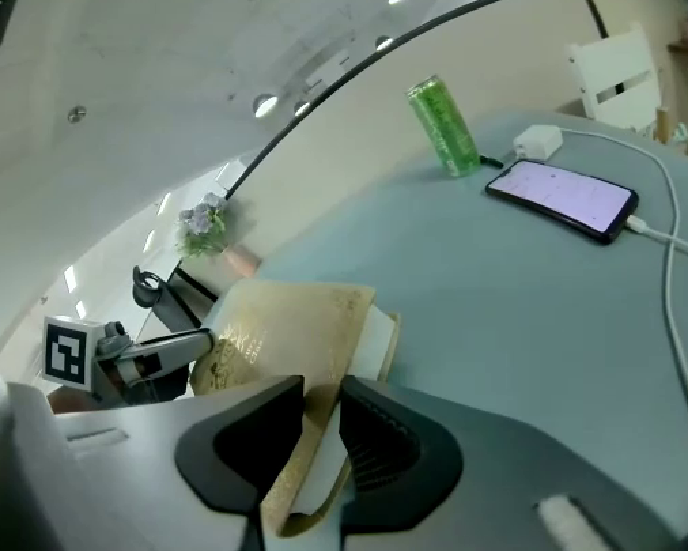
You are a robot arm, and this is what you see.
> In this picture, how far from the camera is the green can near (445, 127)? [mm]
~239 mm
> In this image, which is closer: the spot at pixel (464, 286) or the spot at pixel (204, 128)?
the spot at pixel (464, 286)
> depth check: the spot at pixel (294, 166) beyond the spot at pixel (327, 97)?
yes
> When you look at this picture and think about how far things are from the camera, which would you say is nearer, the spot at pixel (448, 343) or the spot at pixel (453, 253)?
the spot at pixel (448, 343)
